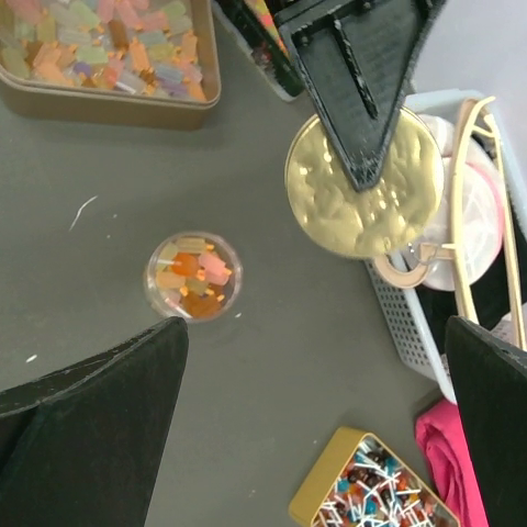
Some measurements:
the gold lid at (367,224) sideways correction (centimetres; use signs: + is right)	2.5
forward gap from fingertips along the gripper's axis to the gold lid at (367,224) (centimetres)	8.4
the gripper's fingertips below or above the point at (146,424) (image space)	above
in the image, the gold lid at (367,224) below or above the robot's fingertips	above
